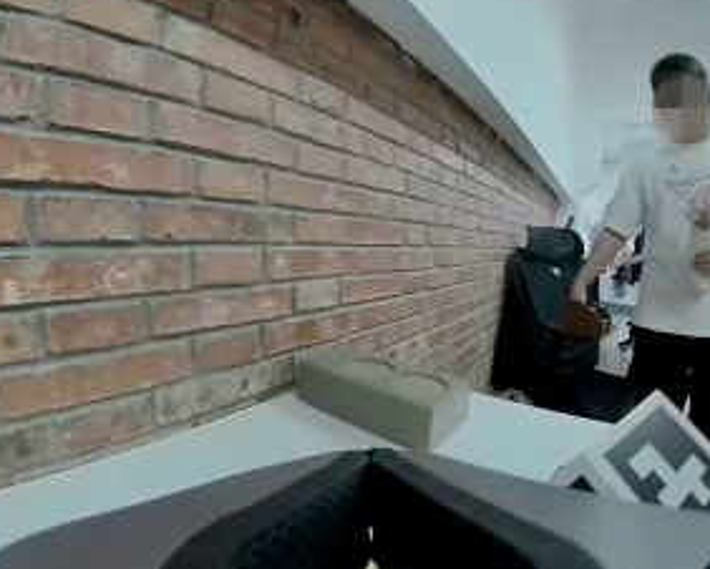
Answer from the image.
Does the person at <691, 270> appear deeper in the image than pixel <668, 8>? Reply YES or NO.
NO.
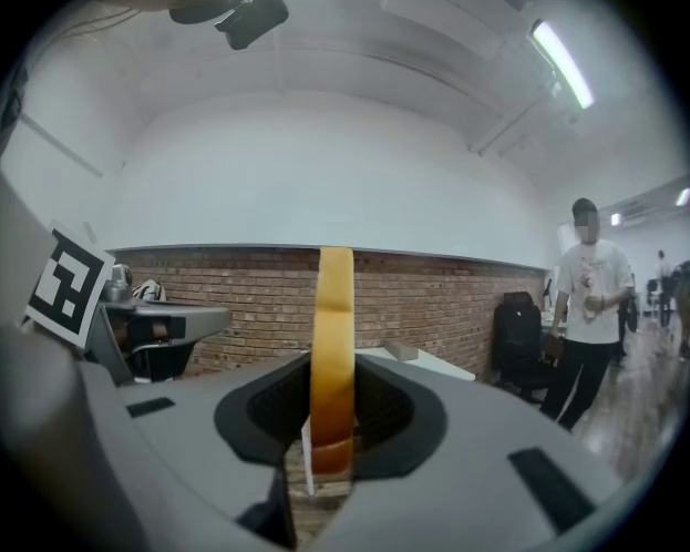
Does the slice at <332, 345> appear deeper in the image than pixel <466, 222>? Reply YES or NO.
NO.
